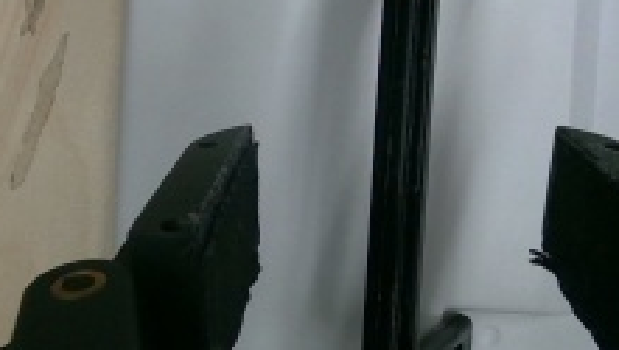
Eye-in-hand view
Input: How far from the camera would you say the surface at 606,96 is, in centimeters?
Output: Its depth is about 16.5 cm.
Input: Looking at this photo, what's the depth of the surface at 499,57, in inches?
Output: I'd estimate 6.6 in.
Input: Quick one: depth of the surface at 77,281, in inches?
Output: Looks like 2.9 in.
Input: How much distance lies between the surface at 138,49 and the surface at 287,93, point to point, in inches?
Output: approx 1.8 in
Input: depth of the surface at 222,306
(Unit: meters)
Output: Approximately 0.084 m.
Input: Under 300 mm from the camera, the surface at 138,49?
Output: yes
